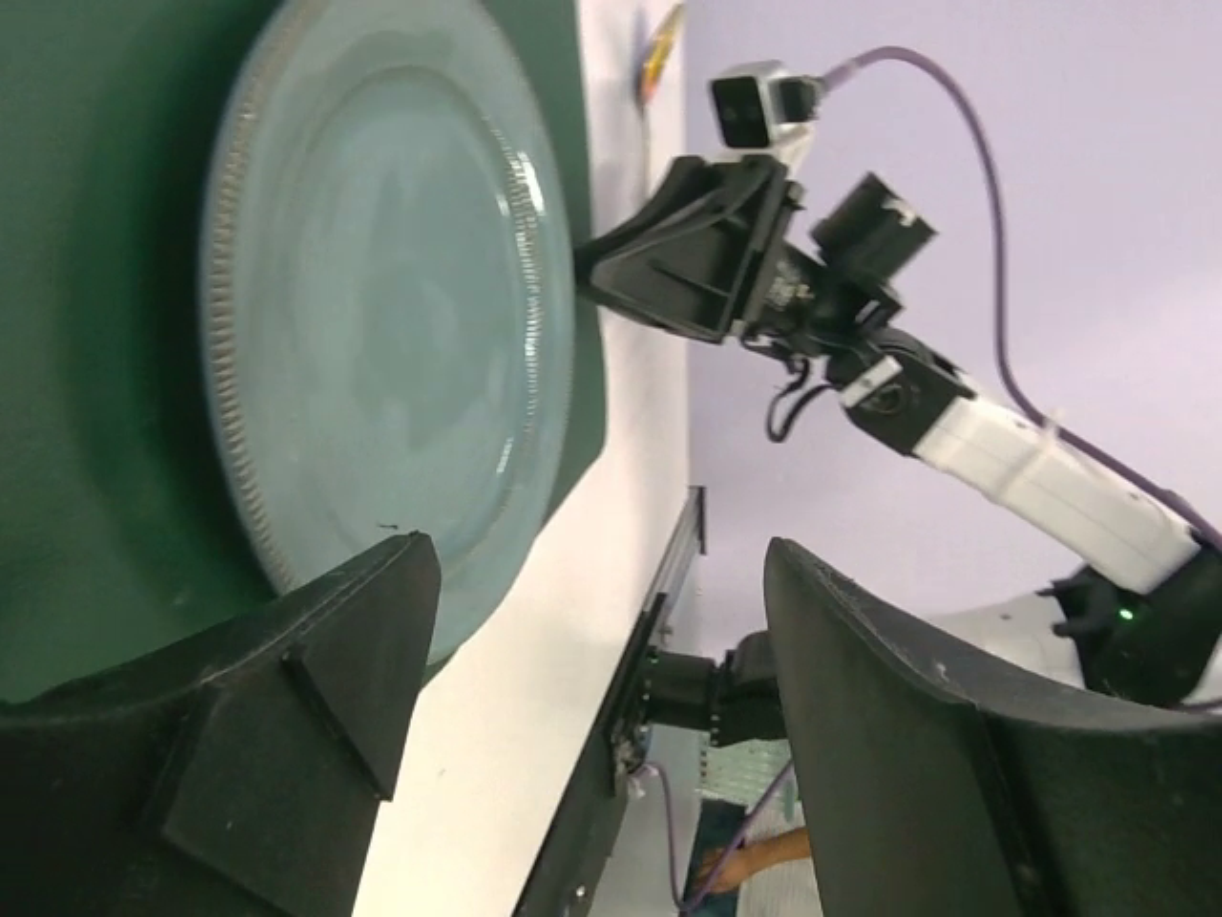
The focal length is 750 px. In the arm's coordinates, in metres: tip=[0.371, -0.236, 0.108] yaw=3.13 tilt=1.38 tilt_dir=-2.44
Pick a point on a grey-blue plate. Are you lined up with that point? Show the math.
Grey-blue plate: pixel (388, 277)
Spot straight below the gripper: (249, 516)
Error right in the image ≈ 0.080 m
Error up in the image ≈ 0.058 m
Image right, in the arm's axes = (cos(yaw), sin(yaw)) = (cos(3.13), sin(3.13)) = (-1.000, 0.012)
Image up, in the arm's axes = (-sin(yaw), cos(yaw)) = (-0.012, -1.000)
Move = error right · image right + error up · image up = 0.080 · (-1.000, 0.012) + 0.058 · (-0.012, -1.000) = (-0.081, -0.057) m
Goal = tip + move = (0.371, -0.236) + (-0.081, -0.057) = (0.290, -0.293) m
Distance to move = √((-0.081)² + (-0.057)²) = 0.099 m
Lined up (within 0.02 m)? 0.099 ≥ 0.02, so no
